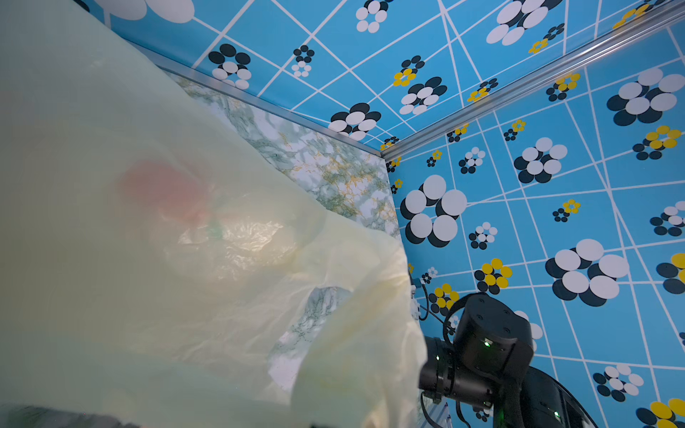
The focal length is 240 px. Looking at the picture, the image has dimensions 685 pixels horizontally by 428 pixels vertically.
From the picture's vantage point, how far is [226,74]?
17.48 inches

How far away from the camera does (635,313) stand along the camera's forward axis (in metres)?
0.509

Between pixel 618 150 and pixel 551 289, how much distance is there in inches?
13.20

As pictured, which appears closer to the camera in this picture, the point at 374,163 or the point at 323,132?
the point at 323,132

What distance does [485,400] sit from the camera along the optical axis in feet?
0.844

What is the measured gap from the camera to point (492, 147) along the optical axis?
698 mm

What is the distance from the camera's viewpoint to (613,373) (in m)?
0.523

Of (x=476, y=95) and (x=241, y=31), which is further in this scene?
(x=476, y=95)

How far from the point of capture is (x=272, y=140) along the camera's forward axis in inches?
18.96

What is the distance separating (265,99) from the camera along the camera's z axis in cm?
52.3

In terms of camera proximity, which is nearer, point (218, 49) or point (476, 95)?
point (218, 49)

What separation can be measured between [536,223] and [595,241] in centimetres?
11.4

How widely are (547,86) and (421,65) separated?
1.208ft

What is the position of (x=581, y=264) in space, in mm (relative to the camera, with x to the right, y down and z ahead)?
(525, 147, 565)

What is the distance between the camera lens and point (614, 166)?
0.542 m

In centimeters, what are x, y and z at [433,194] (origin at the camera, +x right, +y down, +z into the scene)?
(25.0, -1.2, 79.2)

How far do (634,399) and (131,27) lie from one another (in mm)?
1110

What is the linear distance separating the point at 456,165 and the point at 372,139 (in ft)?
0.909

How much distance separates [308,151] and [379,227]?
29.4 centimetres

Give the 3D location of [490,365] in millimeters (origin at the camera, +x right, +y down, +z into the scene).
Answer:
(136, 161, 248)

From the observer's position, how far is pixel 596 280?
1.798ft
